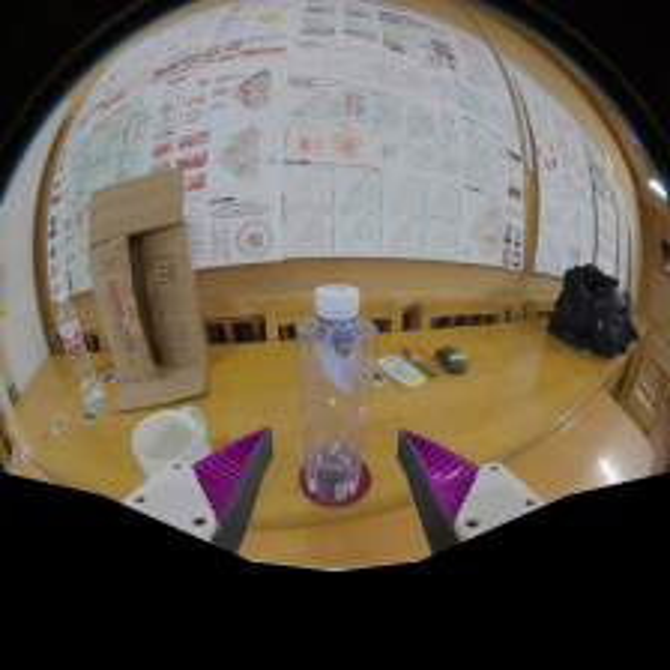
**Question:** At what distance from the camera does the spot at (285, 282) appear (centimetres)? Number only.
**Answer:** 63.9

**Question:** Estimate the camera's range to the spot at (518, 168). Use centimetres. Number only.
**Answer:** 59.4

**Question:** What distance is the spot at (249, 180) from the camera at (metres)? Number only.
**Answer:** 0.501

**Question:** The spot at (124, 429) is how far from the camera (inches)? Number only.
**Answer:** 12.3

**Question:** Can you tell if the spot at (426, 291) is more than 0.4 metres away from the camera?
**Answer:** Yes.

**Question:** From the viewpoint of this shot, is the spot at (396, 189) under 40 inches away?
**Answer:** Yes.

